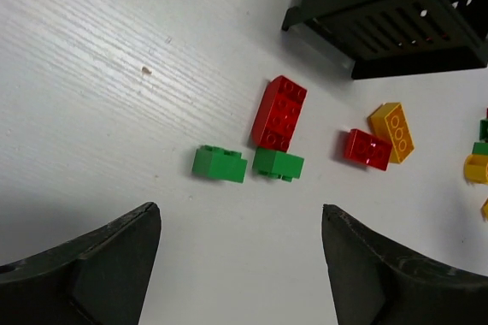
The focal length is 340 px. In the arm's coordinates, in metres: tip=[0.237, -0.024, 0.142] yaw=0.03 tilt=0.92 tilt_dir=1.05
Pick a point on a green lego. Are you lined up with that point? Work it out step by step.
Green lego: at (219, 163)
Spot straight below the gripper: (149, 175)
Error right in the image ≈ 0.043 m
Error up in the image ≈ 0.010 m
Image right, in the arm's axes = (cos(yaw), sin(yaw)) = (cos(0.03), sin(0.03)) = (1.000, 0.030)
Image up, in the arm's axes = (-sin(yaw), cos(yaw)) = (-0.030, 1.000)
Move = error right * image right + error up * image up = 0.043 * (1.000, 0.030) + 0.010 * (-0.030, 1.000) = (0.043, 0.011) m
Target = tip + move = (0.237, -0.024) + (0.043, 0.011) = (0.280, -0.013) m
Length of the move = sqrt(0.043^2 + 0.011^2) = 0.044 m
Lined up (within 0.02 m)? 0.044 >= 0.02, so no
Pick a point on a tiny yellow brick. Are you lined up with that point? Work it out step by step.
Tiny yellow brick: at (388, 121)
Spot straight below the gripper: (149, 175)
Error right in the image ≈ 0.257 m
Error up in the image ≈ 0.044 m
Image right, in the arm's axes = (cos(yaw), sin(yaw)) = (cos(0.03), sin(0.03)) = (1.000, 0.030)
Image up, in the arm's axes = (-sin(yaw), cos(yaw)) = (-0.030, 1.000)
Move = error right * image right + error up * image up = 0.257 * (1.000, 0.030) + 0.044 * (-0.030, 1.000) = (0.256, 0.052) m
Target = tip + move = (0.237, -0.024) + (0.256, 0.052) = (0.493, 0.028) m
Length of the move = sqrt(0.256^2 + 0.052^2) = 0.261 m
Lined up (within 0.02 m)? 0.261 >= 0.02, so no
